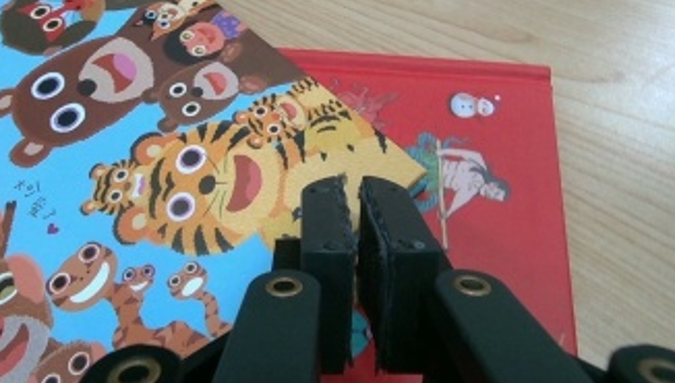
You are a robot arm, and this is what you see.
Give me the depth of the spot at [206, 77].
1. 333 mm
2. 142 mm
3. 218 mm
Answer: 2
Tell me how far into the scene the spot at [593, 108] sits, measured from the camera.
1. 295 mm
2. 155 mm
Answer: 2
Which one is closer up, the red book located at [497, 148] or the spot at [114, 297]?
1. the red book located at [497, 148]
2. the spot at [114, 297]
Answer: 2
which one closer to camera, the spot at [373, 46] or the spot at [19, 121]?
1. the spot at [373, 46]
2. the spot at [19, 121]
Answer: 2
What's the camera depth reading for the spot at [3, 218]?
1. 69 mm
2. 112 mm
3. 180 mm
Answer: 2
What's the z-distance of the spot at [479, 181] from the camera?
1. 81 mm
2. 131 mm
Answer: 2
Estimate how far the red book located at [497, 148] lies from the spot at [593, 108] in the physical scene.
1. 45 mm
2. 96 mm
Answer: 1
